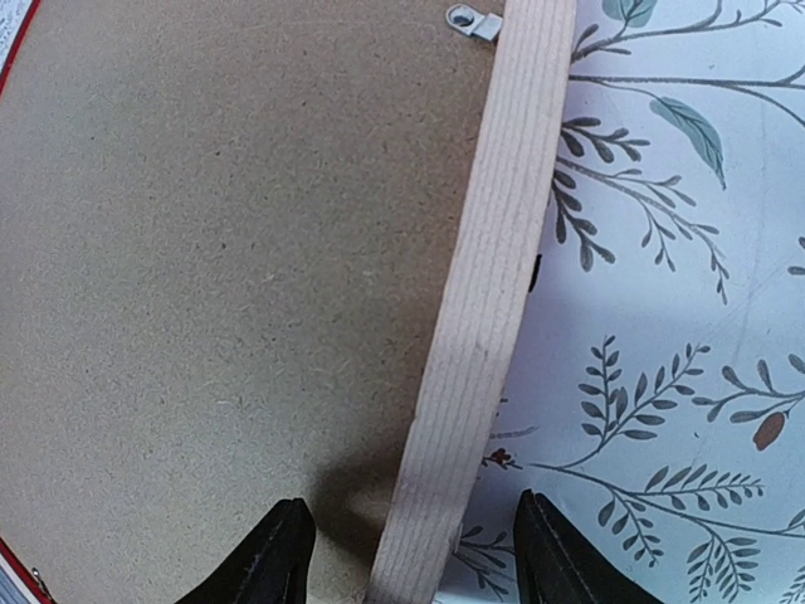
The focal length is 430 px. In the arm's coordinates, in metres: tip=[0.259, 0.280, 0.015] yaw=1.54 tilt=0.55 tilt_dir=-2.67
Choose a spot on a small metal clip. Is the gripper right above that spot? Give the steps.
Small metal clip: at (466, 19)
Spot straight below the gripper: (410, 519)
Offset right in the picture ≈ 0.018 m
Offset up in the picture ≈ 0.128 m
Picture right, in the arm's axes = (cos(yaw), sin(yaw)) = (cos(1.54), sin(1.54)) = (0.031, 1.000)
Picture up, in the arm's axes = (-sin(yaw), cos(yaw)) = (-1.000, 0.031)
Move = offset right × picture right + offset up × picture up = 0.018 × (0.031, 1.000) + 0.128 × (-1.000, 0.031) = (-0.127, 0.022) m
Target = tip + move = (0.259, 0.280) + (-0.127, 0.022) = (0.132, 0.302) m
Length of the move = √((-0.127)² + 0.022²) = 0.129 m
Lined up (within 0.02 m)? 0.129 ≥ 0.02, so no
